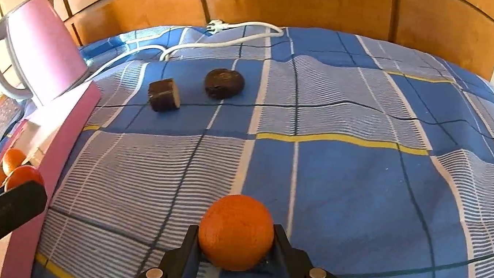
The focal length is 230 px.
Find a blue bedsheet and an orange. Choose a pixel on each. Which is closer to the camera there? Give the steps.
Blue bedsheet: pixel (390, 164), depth ≈ 14.3 cm
Orange: pixel (236, 228), depth ≈ 9.6 cm
Comparison: 9.6 < 14.3
Closer: orange
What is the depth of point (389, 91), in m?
0.203
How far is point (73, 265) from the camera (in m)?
0.119
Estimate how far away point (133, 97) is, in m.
0.259
